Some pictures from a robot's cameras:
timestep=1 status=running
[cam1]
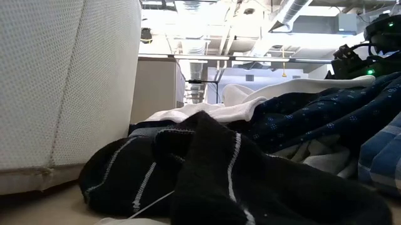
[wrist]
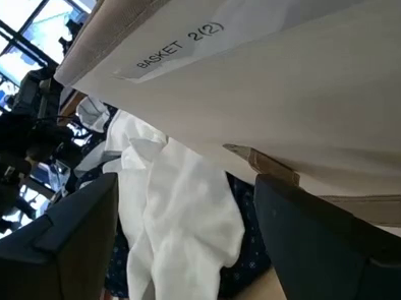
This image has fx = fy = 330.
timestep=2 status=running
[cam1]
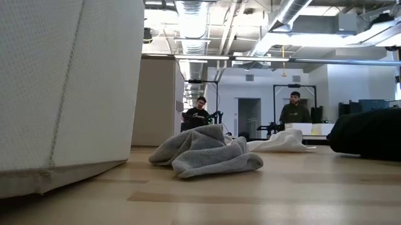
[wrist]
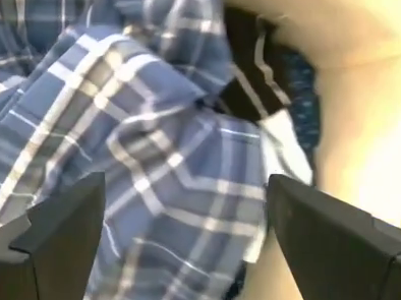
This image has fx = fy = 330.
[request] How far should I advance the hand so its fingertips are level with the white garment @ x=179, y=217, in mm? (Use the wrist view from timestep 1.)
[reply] 122
